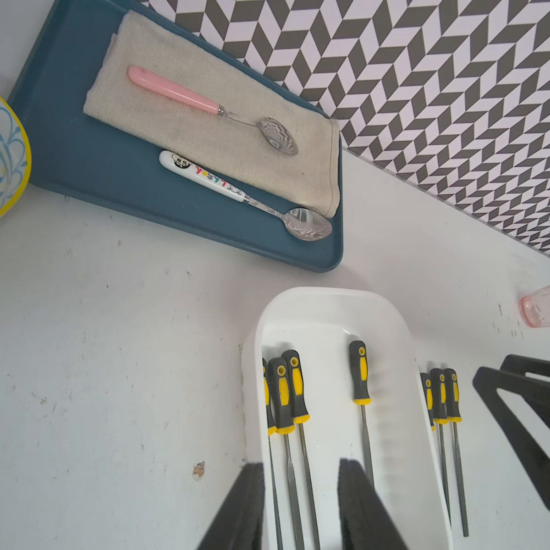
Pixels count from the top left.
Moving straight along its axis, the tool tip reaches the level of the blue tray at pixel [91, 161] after 236 mm.
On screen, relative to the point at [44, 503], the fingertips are higher.
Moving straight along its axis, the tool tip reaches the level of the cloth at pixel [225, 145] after 310 mm.
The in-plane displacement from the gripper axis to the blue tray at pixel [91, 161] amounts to 171 mm to the left and 60 mm up.
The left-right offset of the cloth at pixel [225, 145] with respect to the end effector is 59 mm to the left.
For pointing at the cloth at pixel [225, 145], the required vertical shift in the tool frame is up.
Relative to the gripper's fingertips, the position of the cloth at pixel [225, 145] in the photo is higher.
